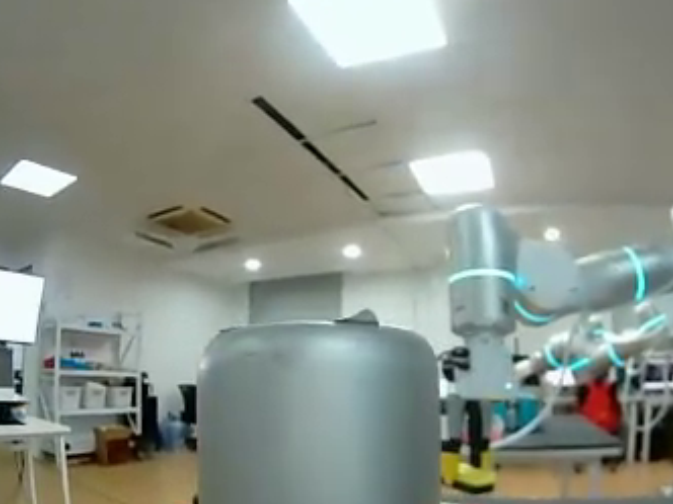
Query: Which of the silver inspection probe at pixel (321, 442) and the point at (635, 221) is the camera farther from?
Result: The point at (635, 221) is the more distant one.
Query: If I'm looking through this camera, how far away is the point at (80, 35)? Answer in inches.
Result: Depth: 68.3 in.
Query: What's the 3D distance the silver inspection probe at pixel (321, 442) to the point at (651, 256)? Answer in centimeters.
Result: Roughly 76.8 cm.
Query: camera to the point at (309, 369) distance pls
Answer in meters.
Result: 0.070 m from the camera.
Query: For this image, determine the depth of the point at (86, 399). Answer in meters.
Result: About 3.791 m from the camera.
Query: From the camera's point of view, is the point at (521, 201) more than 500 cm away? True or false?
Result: false
